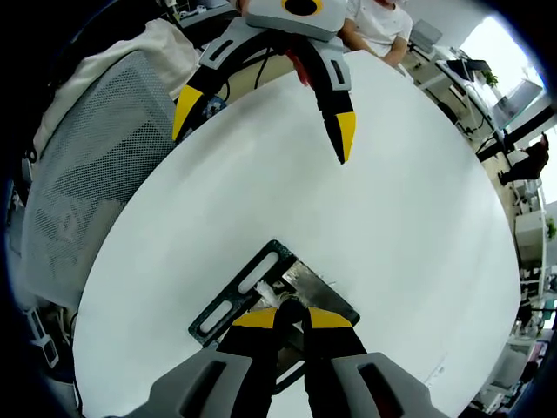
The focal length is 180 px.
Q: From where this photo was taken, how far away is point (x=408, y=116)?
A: 256 mm
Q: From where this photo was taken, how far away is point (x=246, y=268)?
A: 184 mm
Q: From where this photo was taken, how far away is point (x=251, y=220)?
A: 197 mm
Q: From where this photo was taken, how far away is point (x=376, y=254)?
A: 202 mm
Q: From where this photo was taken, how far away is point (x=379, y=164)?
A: 225 mm
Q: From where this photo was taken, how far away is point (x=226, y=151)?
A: 210 mm
